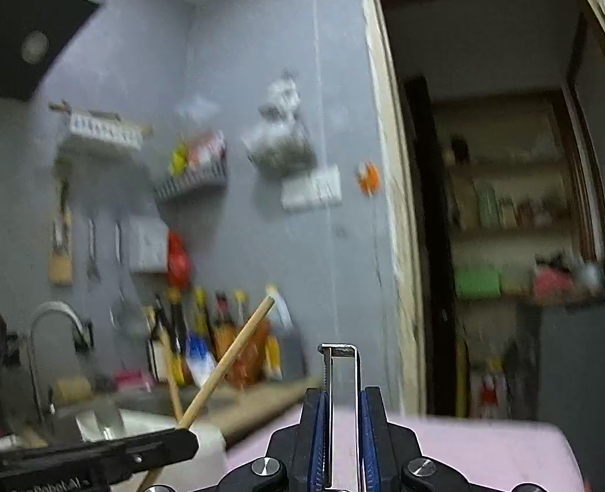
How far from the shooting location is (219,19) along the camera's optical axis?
125.0 cm

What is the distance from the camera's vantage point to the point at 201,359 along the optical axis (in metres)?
0.89

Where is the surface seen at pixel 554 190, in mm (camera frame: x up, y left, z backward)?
(388, -1451, -1696)

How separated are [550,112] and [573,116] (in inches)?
7.34

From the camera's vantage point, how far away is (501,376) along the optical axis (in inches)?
58.66

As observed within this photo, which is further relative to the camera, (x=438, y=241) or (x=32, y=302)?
(x=438, y=241)

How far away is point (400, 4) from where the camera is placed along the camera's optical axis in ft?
4.64

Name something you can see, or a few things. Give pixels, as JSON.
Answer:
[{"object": "wire-framed metal peeler", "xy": [341, 382]}]

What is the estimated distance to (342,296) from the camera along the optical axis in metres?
0.89

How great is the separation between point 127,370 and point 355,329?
0.69 metres

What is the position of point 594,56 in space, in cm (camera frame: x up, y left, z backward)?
(91.7, -120.9, -99.6)

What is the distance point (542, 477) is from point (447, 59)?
2268 millimetres

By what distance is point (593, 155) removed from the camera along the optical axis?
1.36 metres

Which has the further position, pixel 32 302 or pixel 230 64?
pixel 230 64

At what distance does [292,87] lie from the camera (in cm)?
96.7

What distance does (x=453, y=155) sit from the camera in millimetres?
1971

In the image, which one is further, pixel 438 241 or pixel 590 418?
pixel 438 241

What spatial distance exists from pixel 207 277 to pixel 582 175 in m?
1.92
